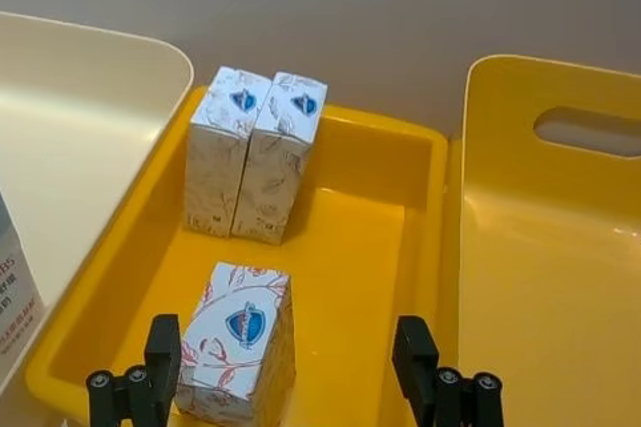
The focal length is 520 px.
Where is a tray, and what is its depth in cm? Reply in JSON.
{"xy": [358, 250], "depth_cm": 37.4}
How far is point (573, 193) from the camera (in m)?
0.391
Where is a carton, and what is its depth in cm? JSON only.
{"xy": [237, 373], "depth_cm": 20.1}
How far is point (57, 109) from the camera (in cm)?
45.5
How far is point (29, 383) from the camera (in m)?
0.229
